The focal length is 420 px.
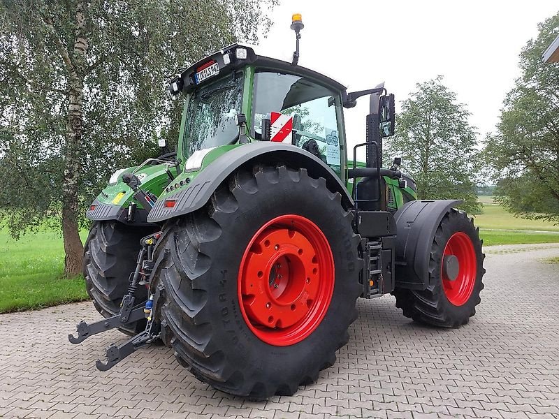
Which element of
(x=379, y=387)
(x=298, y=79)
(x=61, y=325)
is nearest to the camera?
(x=379, y=387)

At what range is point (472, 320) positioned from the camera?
5.01 meters

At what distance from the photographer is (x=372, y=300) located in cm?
619

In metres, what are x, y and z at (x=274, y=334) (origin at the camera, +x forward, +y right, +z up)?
(3.05, -0.03, -0.91)

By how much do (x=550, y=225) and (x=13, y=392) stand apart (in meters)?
38.2

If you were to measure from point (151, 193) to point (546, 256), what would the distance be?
1268cm

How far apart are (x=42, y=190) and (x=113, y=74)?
2385 millimetres

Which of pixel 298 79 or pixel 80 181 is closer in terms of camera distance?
pixel 298 79

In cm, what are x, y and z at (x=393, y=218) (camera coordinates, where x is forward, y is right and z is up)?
(432, 117, -9)

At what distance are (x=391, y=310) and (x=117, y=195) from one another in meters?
3.70

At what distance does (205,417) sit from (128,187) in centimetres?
219

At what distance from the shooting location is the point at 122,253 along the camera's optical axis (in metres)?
3.82

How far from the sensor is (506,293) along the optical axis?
6848mm

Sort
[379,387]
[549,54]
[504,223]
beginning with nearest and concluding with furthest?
[379,387]
[549,54]
[504,223]

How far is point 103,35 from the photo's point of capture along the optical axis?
6.98 m

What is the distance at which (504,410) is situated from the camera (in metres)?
2.66

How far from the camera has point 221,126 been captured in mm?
3732

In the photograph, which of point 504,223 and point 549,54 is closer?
point 549,54

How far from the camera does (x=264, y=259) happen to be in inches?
114

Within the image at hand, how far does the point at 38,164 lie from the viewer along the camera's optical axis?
6.86 metres

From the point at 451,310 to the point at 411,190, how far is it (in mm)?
1861

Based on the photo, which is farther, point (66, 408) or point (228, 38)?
point (228, 38)

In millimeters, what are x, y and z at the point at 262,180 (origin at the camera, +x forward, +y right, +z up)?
(2836, -116, 197)
